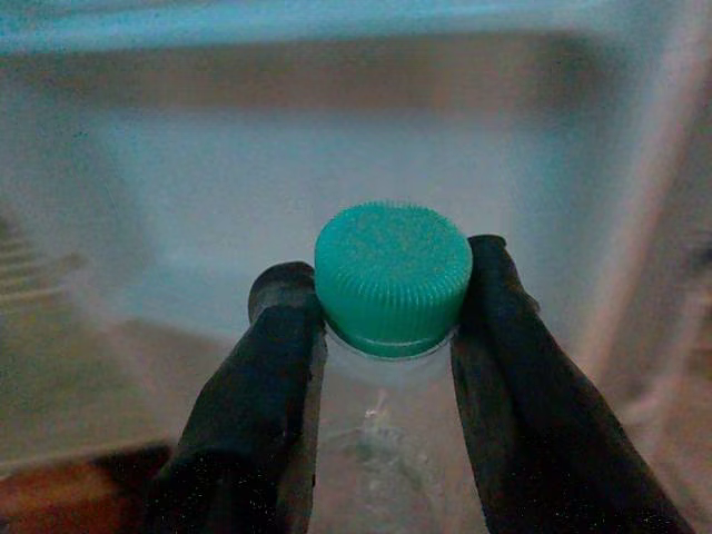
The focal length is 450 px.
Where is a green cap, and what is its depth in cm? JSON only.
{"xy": [394, 261], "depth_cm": 8.2}
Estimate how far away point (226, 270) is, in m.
0.34
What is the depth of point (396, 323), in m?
0.08
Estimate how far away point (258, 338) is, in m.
0.07
